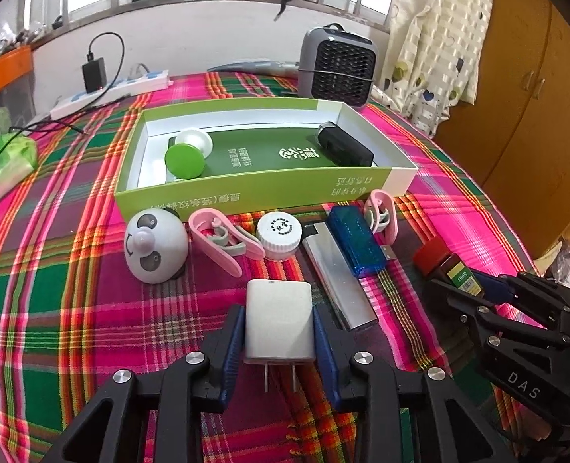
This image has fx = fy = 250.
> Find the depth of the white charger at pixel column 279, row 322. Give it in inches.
About 4.2 in.
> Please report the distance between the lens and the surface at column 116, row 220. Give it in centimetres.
I'd estimate 15.0 cm.
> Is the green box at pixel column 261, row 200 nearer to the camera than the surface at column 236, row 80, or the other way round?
The green box at pixel column 261, row 200, I think.
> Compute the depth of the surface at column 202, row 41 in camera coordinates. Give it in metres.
The surface at column 202, row 41 sits about 0.465 m away.
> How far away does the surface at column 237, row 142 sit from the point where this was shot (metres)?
0.233 m or so.
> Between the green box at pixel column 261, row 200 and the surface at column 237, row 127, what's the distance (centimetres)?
Estimated: 13.5 cm.
